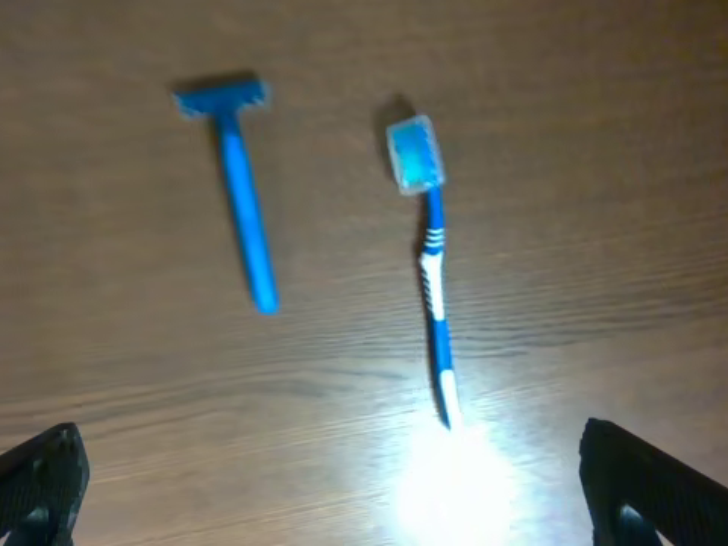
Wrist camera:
- To line the blue razor seen at (235, 190) up horizontally with the blue-and-white toothbrush seen at (429, 258) in the image, which way should it slide, right or left?
= right
- Which side of the blue razor seen at (235, 190), left or right, should a spoon go if it must sit between the blue razor seen at (235, 190) and the blue-and-white toothbrush seen at (429, 258) in the picture?
= right
